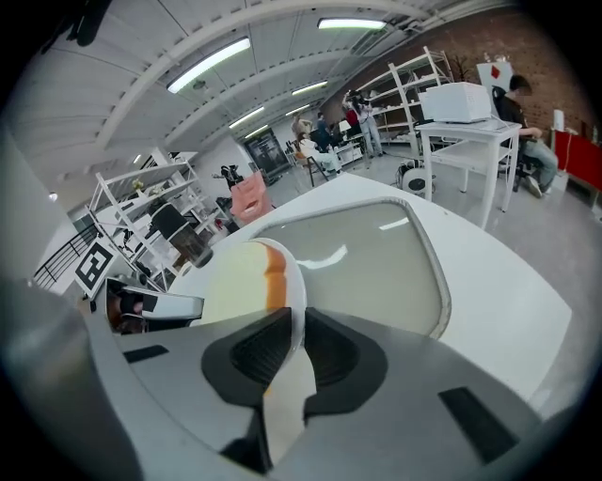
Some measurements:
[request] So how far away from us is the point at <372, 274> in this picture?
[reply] 15.5 centimetres.
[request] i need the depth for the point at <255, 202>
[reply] 215.3 centimetres.
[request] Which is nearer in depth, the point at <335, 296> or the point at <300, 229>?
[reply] The point at <335, 296>.
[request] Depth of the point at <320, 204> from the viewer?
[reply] 35.9 centimetres.
